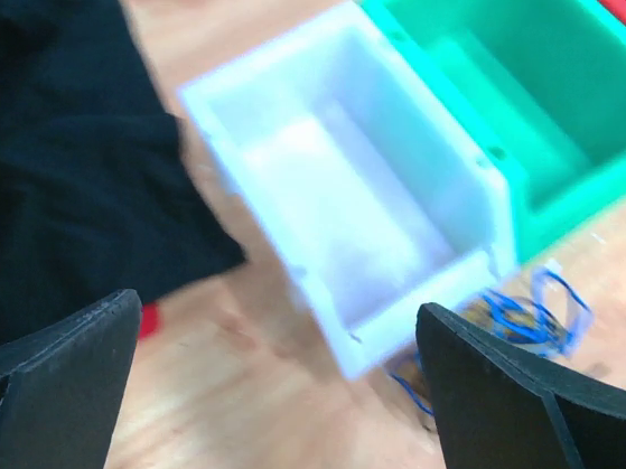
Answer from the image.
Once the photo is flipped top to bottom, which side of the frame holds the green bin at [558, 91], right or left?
Right.
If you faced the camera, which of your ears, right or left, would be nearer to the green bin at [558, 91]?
Left.
